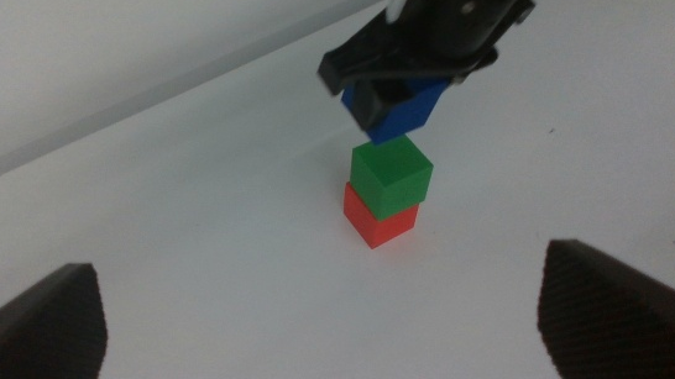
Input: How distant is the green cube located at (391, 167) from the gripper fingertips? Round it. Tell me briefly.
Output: Around 35 cm to the green cube located at (391, 167).
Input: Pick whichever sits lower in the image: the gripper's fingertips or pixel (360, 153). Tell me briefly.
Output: The gripper's fingertips are lower in the image.
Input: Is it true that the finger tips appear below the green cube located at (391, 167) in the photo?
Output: Yes.
